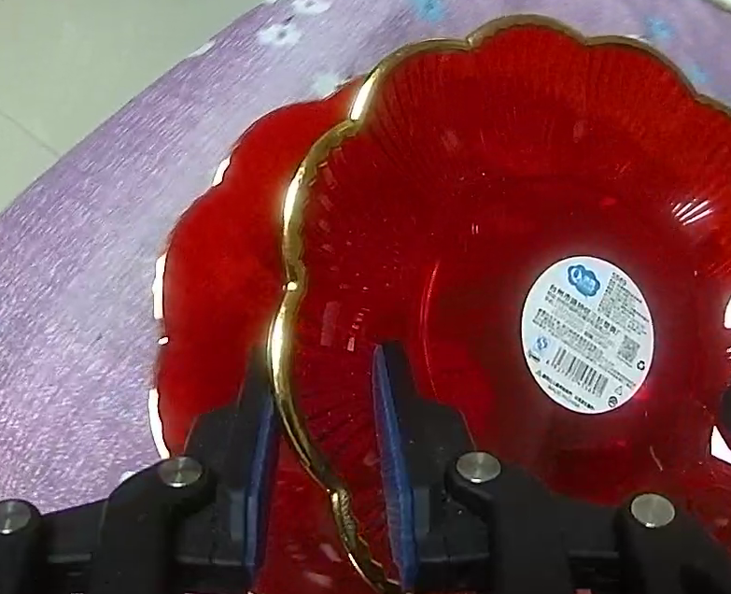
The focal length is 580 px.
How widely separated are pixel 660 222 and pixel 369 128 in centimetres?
9.6

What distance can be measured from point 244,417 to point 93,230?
0.127 metres

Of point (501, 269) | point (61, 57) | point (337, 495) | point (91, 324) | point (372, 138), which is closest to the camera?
point (337, 495)

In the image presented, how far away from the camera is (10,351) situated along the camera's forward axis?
165 millimetres

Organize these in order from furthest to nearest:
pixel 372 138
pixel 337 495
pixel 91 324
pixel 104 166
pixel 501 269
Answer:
pixel 104 166, pixel 91 324, pixel 501 269, pixel 372 138, pixel 337 495

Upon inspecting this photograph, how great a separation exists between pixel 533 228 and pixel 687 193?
54 millimetres

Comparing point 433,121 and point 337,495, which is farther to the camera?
point 433,121

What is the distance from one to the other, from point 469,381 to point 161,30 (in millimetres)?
1339

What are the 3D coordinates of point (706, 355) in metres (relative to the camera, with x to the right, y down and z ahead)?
(0.104, 0.021, 0.153)

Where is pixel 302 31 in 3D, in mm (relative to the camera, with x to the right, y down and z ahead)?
(-28, -122, 246)

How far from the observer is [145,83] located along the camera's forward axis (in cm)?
112.9

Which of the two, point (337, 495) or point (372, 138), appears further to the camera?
point (372, 138)

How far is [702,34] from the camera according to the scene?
32.9cm

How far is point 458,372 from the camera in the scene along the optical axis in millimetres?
139

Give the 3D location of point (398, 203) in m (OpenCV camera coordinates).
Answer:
(0.008, -0.022, 0.134)

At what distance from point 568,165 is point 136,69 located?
123.5 cm

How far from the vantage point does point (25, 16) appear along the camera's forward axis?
1.157m

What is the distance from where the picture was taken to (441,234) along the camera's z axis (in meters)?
0.142

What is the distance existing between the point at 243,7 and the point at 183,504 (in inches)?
56.17

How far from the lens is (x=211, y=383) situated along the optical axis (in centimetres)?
13.7

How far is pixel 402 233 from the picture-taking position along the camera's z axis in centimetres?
13.6

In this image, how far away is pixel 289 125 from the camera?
16.8cm

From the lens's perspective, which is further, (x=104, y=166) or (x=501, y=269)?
(x=104, y=166)
